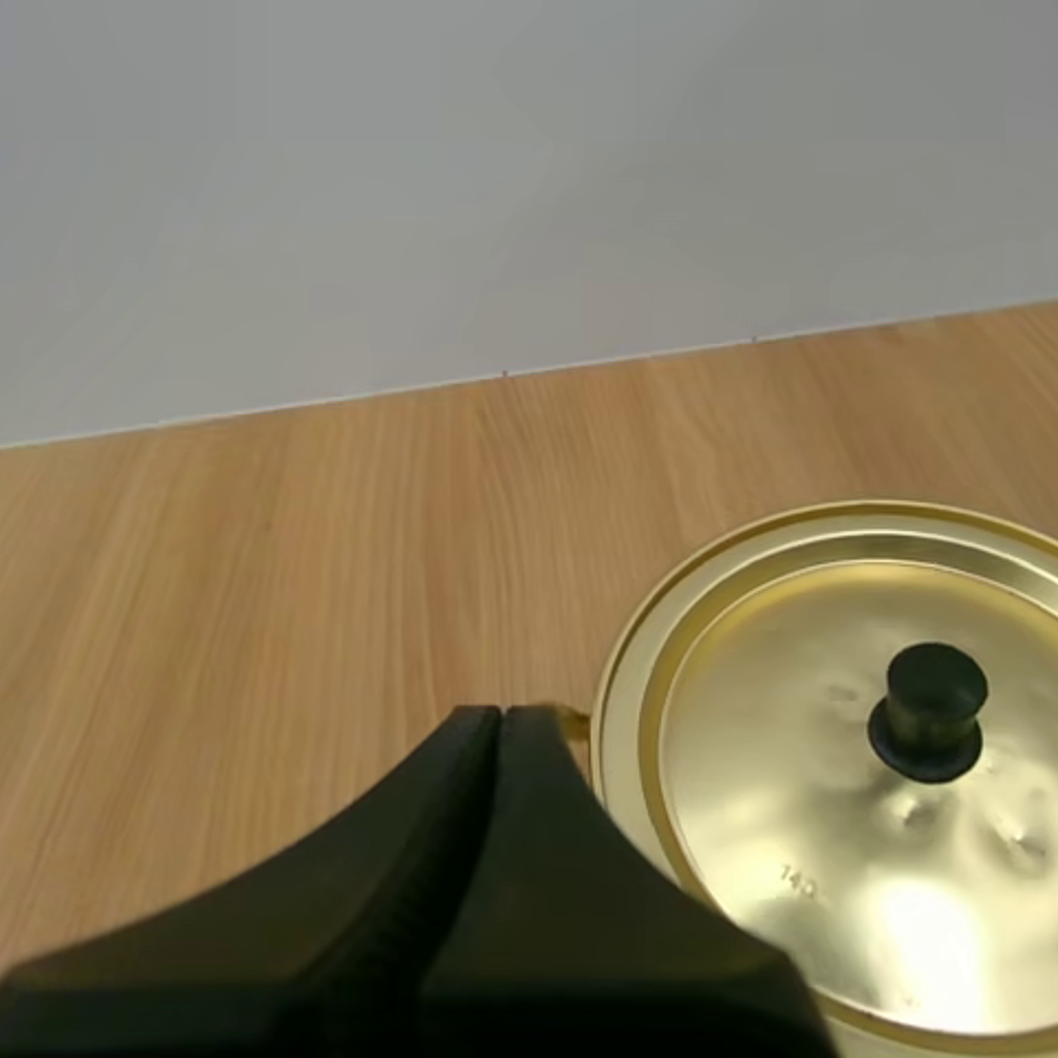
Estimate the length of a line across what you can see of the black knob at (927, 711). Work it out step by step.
Actual size ≈ 3.4 cm
Opposite edges: (921, 781), (933, 645)
Size in pixels = √((933 − 921)² + (781 − 645)²) = 137 px
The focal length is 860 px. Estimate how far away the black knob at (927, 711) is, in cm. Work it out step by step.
Depth = focal length × actual size / size in pixels = 860 × 3.4 / 137 = 21.3 cm
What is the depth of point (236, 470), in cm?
43.7
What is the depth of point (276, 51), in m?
0.34
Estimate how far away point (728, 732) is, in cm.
23.2
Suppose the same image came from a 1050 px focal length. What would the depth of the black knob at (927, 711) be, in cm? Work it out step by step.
Depth = focal length × actual size / size in pixels = 1050 × 3.4 / 137 = 26.1 cm
